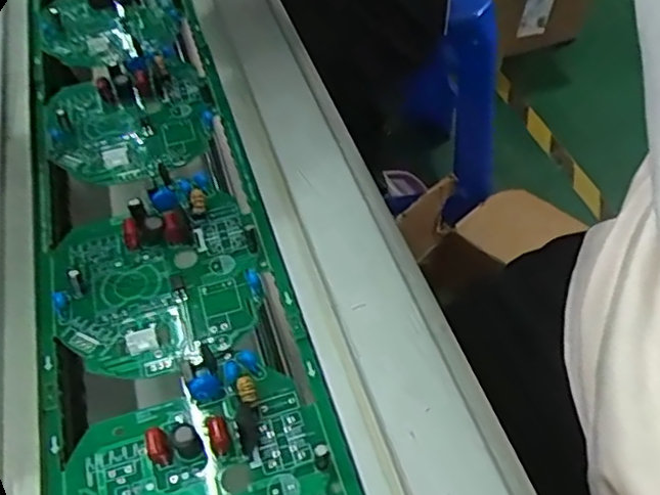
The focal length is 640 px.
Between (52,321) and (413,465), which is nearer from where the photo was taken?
(413,465)

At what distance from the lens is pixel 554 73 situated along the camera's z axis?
1.479m

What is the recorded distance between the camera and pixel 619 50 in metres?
1.446

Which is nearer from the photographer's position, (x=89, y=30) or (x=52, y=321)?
(x=52, y=321)

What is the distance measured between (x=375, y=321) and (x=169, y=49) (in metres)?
0.207

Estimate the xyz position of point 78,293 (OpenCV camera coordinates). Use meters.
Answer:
(-0.099, 0.018, 0.252)

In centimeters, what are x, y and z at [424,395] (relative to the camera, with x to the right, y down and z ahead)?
(3.1, 4.8, 21.0)

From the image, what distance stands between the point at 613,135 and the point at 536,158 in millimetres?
170

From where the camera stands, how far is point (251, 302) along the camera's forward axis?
0.812 feet

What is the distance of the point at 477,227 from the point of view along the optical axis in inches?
57.69

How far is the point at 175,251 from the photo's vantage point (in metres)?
0.266

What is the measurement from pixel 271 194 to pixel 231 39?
134 millimetres

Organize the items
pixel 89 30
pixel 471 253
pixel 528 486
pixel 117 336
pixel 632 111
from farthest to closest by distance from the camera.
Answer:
pixel 632 111 → pixel 471 253 → pixel 89 30 → pixel 117 336 → pixel 528 486

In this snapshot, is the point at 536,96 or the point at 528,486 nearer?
the point at 528,486

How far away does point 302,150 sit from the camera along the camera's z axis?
0.293 metres

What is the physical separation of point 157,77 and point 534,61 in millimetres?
1342

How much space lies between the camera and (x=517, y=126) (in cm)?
139.8

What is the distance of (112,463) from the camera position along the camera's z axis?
0.695 feet

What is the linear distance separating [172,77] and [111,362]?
16.9cm

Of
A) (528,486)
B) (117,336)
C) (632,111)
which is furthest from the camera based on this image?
(632,111)

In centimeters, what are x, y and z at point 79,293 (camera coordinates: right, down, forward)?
(-9.9, 1.8, 25.2)

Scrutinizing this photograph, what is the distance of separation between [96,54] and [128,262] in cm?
15.1

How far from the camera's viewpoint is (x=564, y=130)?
54.72 inches
